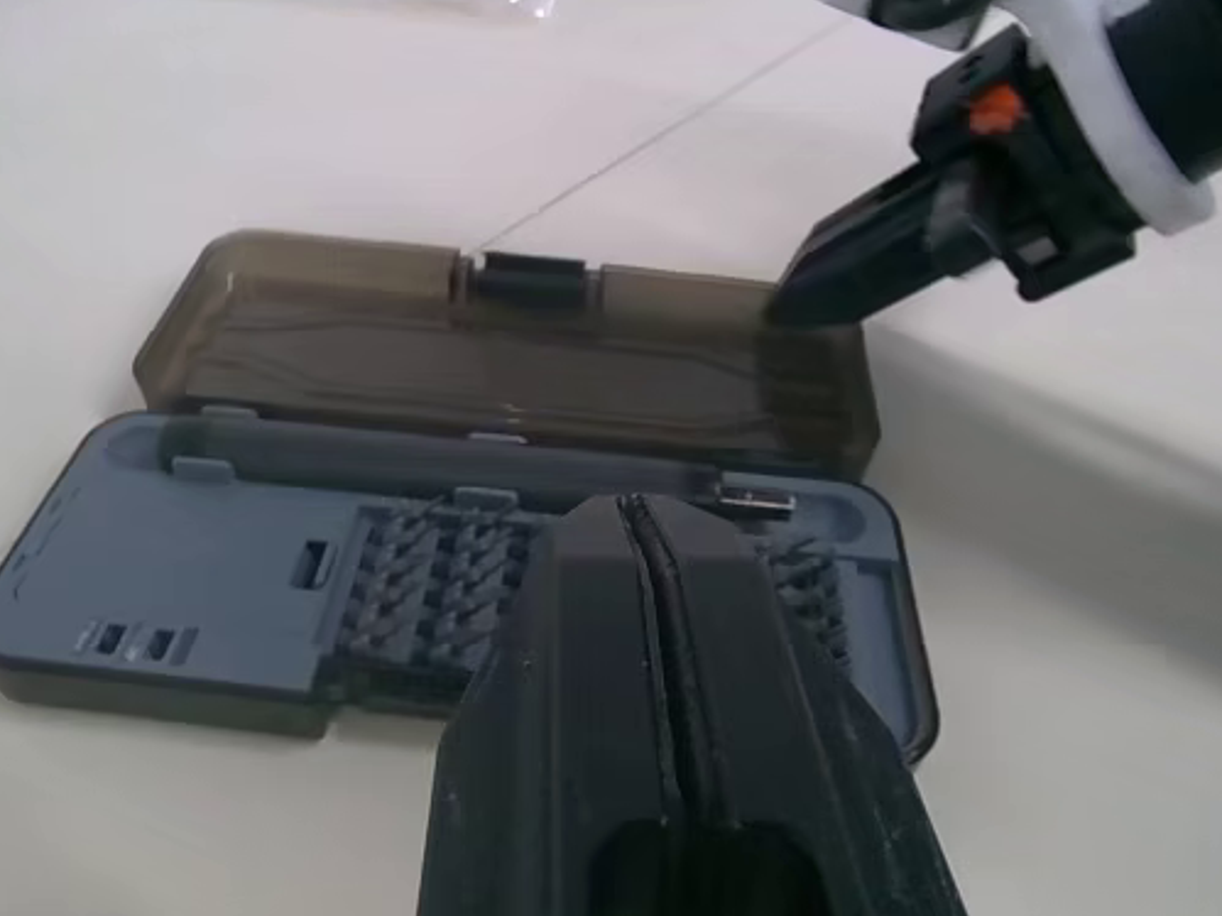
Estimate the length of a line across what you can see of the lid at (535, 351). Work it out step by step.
Physical span ≈ 20.7 cm
Edge pixels: (165, 314), (869, 385)
Apparent span = √((869 - 165)² + (385 - 314)²) = 708 px
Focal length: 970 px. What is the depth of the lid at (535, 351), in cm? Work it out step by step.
Depth = focal length · physical span / apparent span = 970 · 20.7 / 708 = 28.4 cm
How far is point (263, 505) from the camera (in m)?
0.23
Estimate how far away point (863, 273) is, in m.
0.26
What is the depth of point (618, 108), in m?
0.43
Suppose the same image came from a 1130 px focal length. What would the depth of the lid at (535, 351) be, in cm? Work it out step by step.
Depth = focal length · physical span / apparent span = 1130 · 20.7 / 708 = 33.0 cm
